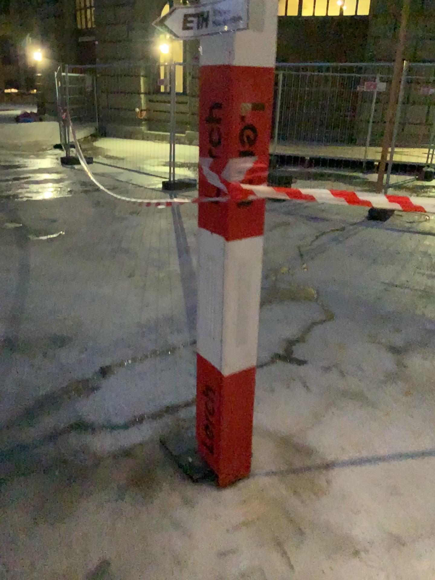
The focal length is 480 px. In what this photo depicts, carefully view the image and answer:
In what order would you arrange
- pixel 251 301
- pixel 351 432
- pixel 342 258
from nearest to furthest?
pixel 251 301 < pixel 351 432 < pixel 342 258

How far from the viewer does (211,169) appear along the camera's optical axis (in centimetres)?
147

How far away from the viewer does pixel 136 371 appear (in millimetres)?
2717

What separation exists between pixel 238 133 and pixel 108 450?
145cm

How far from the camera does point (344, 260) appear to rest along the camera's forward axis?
491 cm

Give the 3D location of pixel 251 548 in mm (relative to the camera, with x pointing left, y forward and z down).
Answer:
(-120, 1662, 914)

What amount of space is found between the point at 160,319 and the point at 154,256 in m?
1.56

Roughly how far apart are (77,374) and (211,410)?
1.13 metres

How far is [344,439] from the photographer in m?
2.25

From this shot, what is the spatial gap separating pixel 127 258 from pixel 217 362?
10.5 feet

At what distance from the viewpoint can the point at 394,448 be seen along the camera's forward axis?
2.20 meters

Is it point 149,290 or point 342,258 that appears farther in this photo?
point 342,258

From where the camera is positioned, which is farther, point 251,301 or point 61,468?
point 61,468

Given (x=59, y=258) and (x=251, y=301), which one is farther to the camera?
(x=59, y=258)

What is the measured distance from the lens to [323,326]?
3404 millimetres

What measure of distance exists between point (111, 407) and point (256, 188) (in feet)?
4.66

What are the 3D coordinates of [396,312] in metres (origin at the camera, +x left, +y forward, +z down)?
(-1.38, 3.70, 0.22)

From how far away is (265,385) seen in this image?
2646mm

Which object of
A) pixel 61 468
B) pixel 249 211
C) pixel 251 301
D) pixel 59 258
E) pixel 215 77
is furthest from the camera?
pixel 59 258

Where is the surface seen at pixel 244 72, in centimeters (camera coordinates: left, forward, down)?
(-8, 135, -59)

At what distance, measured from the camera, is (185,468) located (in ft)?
6.57

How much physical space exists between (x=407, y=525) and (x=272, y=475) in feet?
1.76

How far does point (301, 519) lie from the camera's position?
1799 mm
